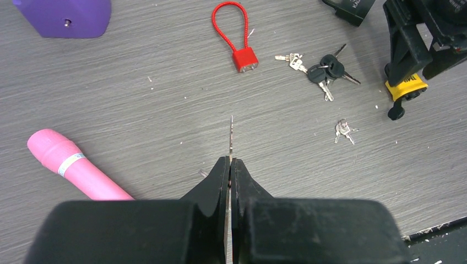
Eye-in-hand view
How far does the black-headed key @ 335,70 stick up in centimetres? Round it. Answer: 2 centimetres
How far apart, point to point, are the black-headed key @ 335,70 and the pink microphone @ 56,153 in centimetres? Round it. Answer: 42 centimetres
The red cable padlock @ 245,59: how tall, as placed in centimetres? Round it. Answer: 2 centimetres
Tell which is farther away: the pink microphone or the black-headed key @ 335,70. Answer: the black-headed key
